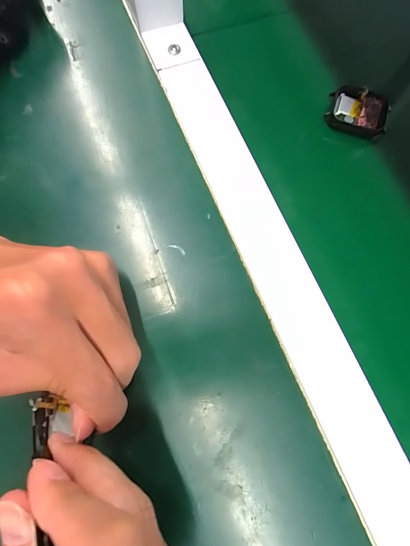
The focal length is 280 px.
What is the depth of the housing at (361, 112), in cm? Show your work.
Opposite edges: (329, 95), (390, 111)
True size: about 5.1 cm
Size in pixels = sqrt((390 - 329)^2 + (111 - 95)^2) = 63 px
Depth = focal length * true size / size in pixels = 280 * 5.1 / 63 = 22.7 cm
